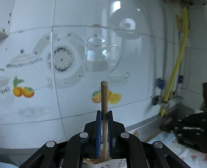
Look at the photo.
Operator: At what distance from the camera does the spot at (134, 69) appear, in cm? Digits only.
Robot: 34.7
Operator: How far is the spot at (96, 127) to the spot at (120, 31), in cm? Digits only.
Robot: 29.0
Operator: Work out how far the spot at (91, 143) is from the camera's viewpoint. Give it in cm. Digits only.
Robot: 7.3
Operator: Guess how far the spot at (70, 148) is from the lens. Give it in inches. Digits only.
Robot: 2.4
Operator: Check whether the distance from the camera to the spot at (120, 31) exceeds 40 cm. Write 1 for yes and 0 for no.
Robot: 0
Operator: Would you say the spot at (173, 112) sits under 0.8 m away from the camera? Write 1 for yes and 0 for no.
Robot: 1
